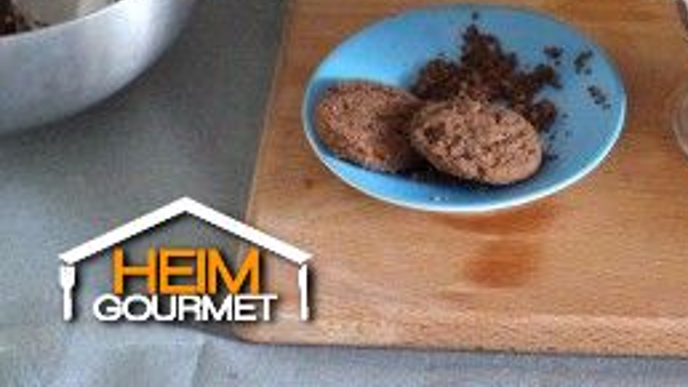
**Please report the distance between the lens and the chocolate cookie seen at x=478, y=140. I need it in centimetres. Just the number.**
144

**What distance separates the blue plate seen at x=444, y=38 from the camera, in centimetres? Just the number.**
151

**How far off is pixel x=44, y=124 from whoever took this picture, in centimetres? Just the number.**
146

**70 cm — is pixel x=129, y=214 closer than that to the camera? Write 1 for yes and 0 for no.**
0

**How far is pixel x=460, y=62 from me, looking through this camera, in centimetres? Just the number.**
150

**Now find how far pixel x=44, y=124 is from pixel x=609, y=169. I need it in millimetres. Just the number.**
214

